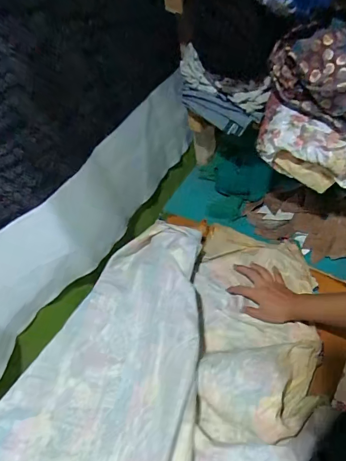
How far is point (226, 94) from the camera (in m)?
0.703
